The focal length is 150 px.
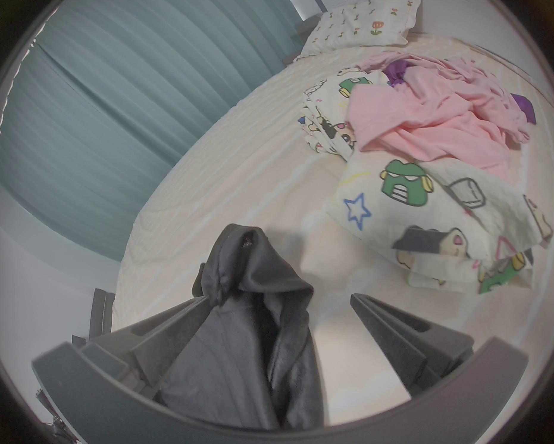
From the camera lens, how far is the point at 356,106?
4.46 inches

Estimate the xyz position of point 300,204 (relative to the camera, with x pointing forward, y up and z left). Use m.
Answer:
(0.178, 0.021, -0.027)

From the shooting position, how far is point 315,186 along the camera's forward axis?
17.9 cm

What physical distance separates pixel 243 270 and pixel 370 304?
0.289 feet

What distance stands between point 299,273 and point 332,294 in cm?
3.7

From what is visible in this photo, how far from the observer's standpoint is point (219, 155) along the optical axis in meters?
0.42

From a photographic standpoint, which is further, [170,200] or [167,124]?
[167,124]

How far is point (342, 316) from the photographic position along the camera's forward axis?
106 millimetres

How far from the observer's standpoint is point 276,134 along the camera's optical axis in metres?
0.29

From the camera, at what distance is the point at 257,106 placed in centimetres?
49.0

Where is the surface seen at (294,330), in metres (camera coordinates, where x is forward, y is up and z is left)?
(0.106, -0.085, -0.014)

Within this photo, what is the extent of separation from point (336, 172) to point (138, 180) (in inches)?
63.58

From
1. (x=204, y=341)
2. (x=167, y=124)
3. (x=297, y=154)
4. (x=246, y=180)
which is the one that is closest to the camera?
(x=204, y=341)

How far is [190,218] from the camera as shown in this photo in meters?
0.32

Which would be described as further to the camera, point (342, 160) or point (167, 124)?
point (167, 124)

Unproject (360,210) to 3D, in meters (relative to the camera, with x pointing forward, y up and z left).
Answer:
(0.108, 0.008, -0.063)

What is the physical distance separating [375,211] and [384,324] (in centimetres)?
7.6

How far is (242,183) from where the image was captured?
0.880 feet

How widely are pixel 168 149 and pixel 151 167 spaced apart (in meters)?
0.22

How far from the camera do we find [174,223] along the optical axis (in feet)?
1.23

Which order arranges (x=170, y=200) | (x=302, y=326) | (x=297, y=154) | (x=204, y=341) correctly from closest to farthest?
(x=302, y=326) < (x=204, y=341) < (x=297, y=154) < (x=170, y=200)

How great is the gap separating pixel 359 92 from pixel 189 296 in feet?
1.13
